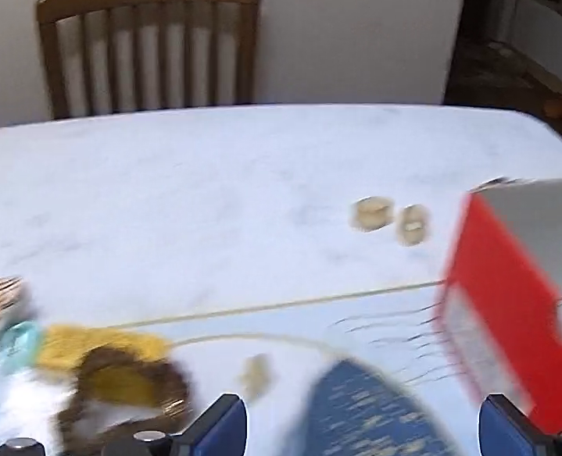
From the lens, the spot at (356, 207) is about 0.470 m away.
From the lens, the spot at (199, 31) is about 1.190 m away.
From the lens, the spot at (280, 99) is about 1.384 m away.
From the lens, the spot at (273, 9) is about 1.241 m away.
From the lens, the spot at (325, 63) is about 1.352 m away.
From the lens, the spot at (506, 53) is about 2.846 m away.
